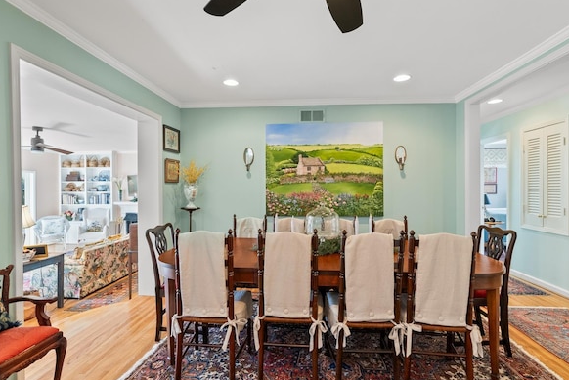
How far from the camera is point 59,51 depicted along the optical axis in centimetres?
225

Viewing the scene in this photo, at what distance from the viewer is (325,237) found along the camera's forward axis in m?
2.71

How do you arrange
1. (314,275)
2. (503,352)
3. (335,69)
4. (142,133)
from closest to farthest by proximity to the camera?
1. (314,275)
2. (503,352)
3. (335,69)
4. (142,133)

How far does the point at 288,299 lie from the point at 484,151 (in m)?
6.64

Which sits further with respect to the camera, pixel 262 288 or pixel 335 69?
pixel 335 69

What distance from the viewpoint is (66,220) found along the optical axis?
7305mm

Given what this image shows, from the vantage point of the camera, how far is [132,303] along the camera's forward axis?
11.8 ft

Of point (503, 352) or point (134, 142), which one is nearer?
point (503, 352)

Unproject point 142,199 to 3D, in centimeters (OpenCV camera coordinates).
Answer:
(-179, 12, 379)

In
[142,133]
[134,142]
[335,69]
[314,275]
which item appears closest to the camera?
[314,275]

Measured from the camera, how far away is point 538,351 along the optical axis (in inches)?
100

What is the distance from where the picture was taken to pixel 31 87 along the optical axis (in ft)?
10.5

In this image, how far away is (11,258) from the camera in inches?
75.2

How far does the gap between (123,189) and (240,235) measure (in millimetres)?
5876

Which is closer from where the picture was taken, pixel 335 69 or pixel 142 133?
pixel 335 69

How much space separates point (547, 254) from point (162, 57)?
17.2 feet

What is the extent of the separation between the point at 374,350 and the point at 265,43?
2.50 meters

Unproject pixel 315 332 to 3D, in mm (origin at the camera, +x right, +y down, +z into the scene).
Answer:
(213, 990, 2100)

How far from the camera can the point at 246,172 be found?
4.27 metres

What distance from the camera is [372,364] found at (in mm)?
2350

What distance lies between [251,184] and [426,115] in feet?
8.40

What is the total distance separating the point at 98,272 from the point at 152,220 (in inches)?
46.0

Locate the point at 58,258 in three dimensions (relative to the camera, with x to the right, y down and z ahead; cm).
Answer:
(-269, 81, 357)
